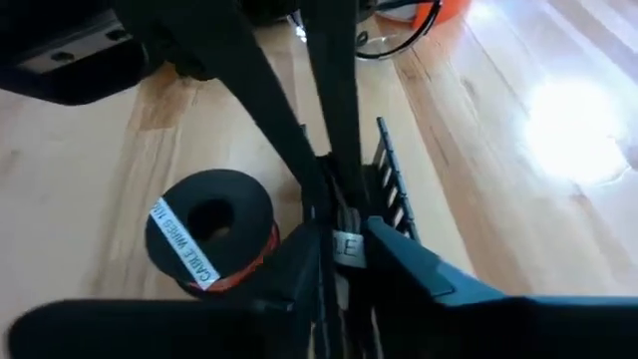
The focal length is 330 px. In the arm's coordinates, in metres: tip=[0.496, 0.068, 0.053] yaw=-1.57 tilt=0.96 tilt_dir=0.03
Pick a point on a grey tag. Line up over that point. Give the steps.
Grey tag: pixel (343, 247)
Going straight down, the gripper lands at: (349, 235)
Error right in the picture ≈ -0.002 m
Error up in the picture ≈ -0.006 m
Picture right, in the arm's axes = (cos(yaw), sin(yaw)) = (cos(-1.57), sin(-1.57)) = (0.001, -1.000)
Picture up, in the arm's axes = (-sin(yaw), cos(yaw)) = (1.000, 0.001)
Move = error right × picture right + error up × picture up = -0.002 × (0.001, -1.000) + (-0.006) × (1.000, 0.001) = (-0.006, 0.002) m
New position = tip + move = (0.496, 0.068) + (-0.006, 0.002) = (0.490, 0.070) m
Distance to move = √((-0.006)² + 0.002²) = 0.006 m
Lined up before the move (within 0.02 m)? 0.006 < 0.02, so yes
